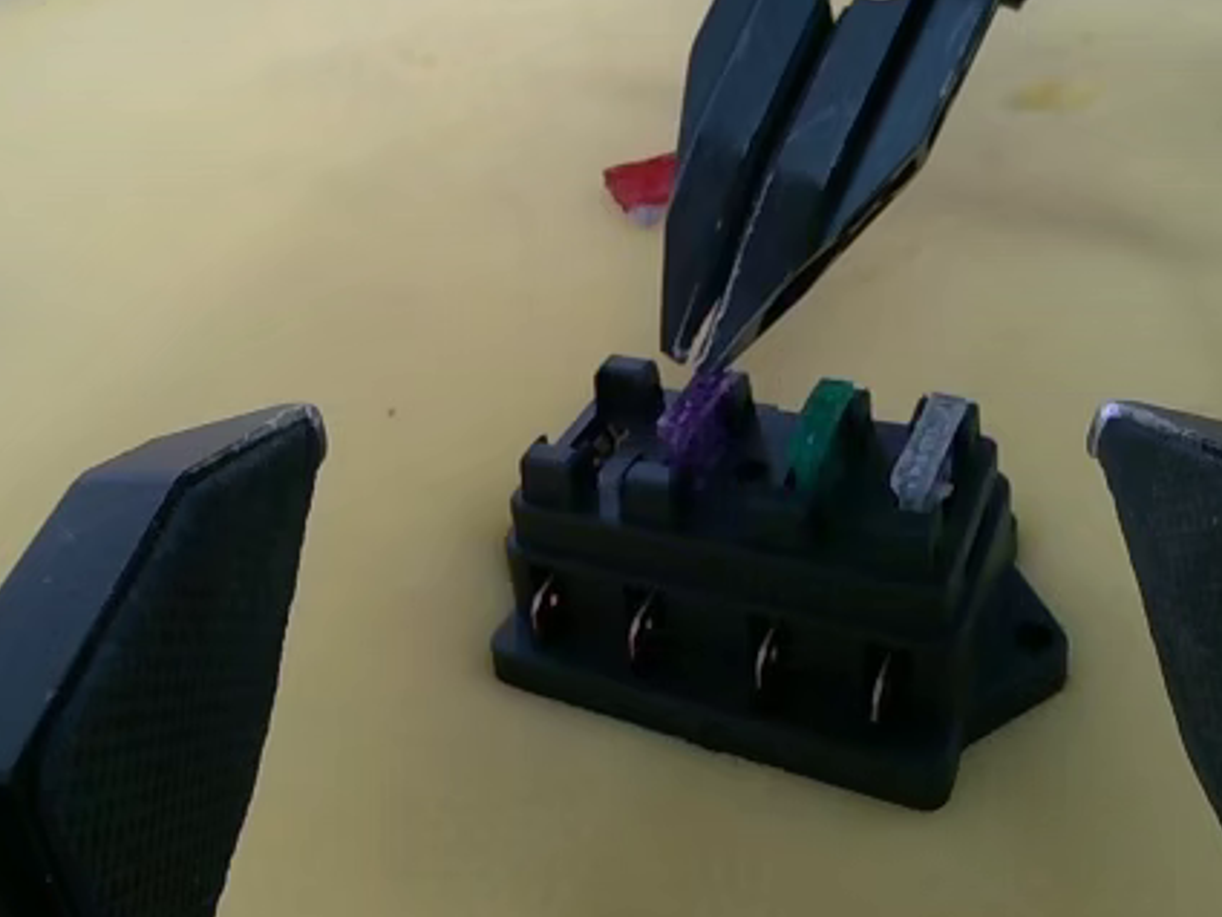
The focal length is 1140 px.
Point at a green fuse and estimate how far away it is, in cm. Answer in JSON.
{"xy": [814, 459], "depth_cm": 14.1}
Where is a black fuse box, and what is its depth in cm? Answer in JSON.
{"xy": [808, 604], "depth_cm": 13.9}
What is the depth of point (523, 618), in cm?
16.2
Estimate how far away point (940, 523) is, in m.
0.137
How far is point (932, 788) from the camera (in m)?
0.138
